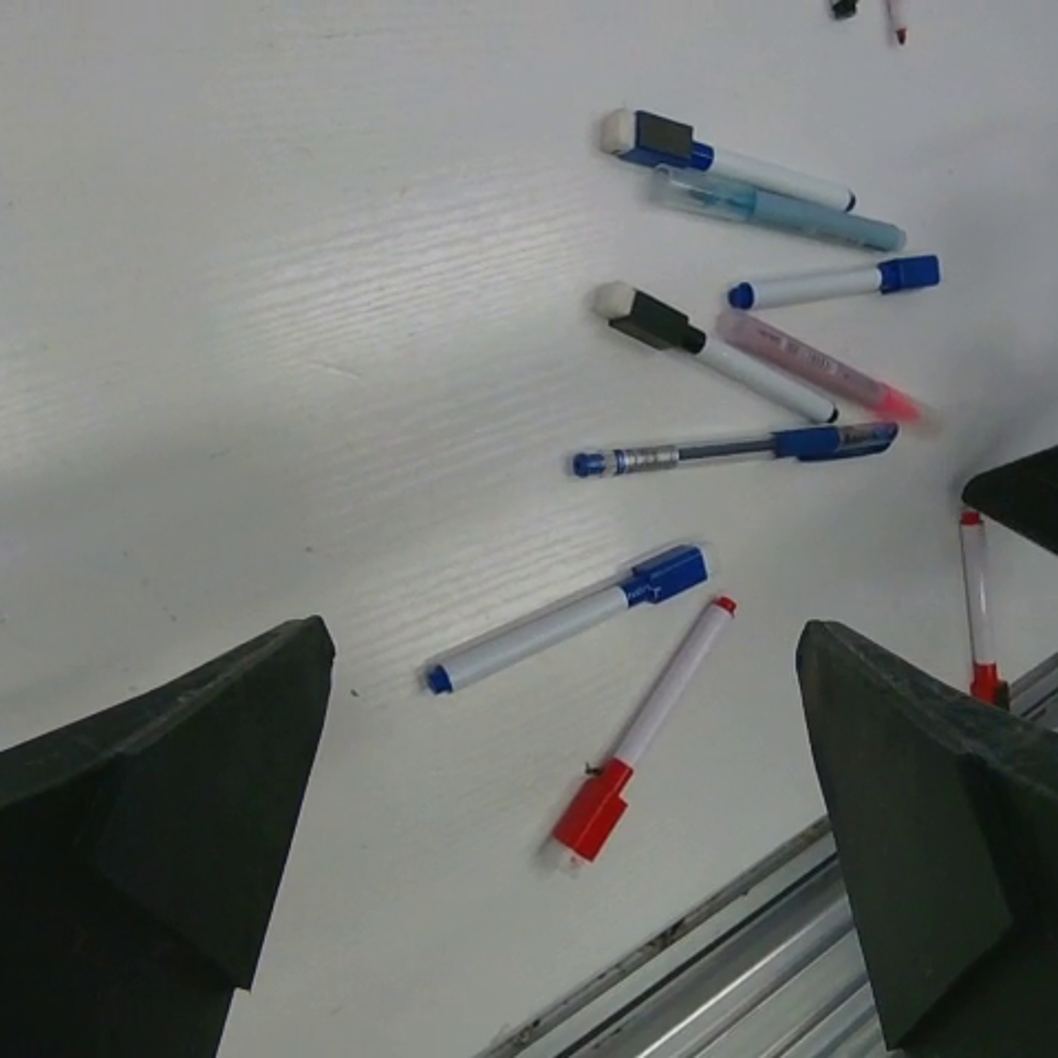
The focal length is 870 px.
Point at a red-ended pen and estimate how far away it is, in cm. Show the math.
Location: (583, 832)
Edges: (570, 851), (731, 601)
Size in pixels = √((731 - 570)² + (851 - 601)²) = 297 px
Real size ≈ 10.5 cm
Depth = focal length × real size / size in pixels = 870 × 10.5 / 297 = 30.8 cm
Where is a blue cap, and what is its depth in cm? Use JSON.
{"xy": [911, 274], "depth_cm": 34.6}
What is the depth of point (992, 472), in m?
0.366
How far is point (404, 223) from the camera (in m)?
0.252
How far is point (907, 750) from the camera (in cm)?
9.8
